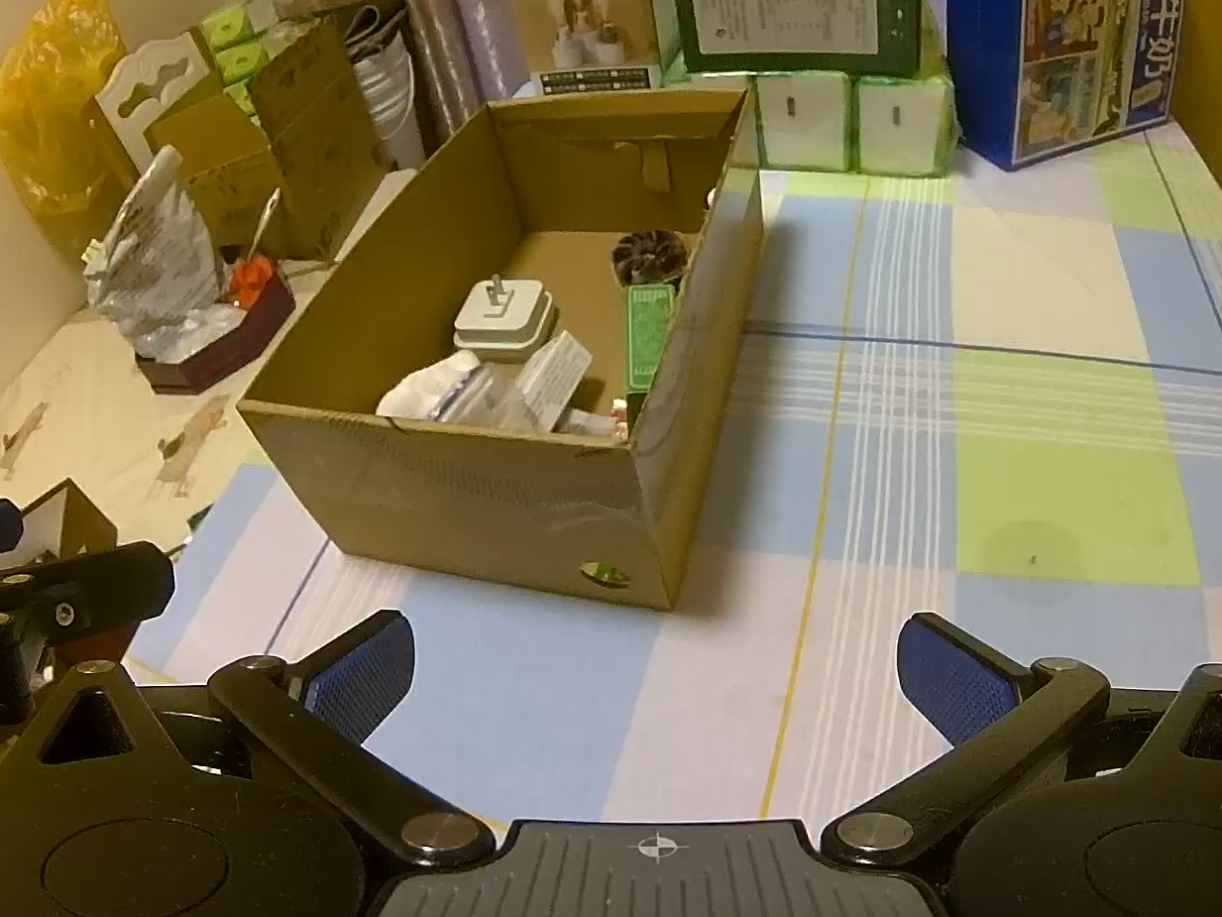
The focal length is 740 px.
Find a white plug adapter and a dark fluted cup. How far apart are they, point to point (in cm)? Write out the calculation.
White plug adapter: at (505, 317), depth ≈ 50.6 cm
Dark fluted cup: at (649, 256), depth ≈ 52.4 cm
Difference in the image plane ≈ 11.1 cm
Depth difference = 52.4 − 50.6 = 1.8 cm
Distance = √(difference in the image plane² + depth difference²) = √(11.1² + 1.8²) = 11.2 cm
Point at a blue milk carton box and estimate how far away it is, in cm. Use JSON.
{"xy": [1065, 33], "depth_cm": 50.8}
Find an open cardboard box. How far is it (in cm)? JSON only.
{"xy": [481, 489], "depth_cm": 32.5}
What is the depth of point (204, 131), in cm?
105.4
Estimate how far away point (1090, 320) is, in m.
0.466
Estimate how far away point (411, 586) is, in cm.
40.5
